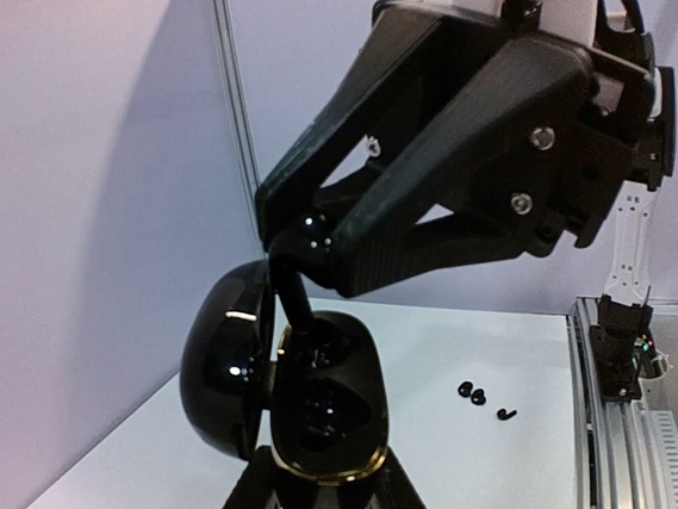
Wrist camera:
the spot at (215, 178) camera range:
0.854m
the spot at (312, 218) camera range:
0.085m
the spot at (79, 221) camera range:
0.544m
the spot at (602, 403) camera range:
0.495m
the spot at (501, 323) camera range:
0.742m
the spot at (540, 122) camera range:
0.083m
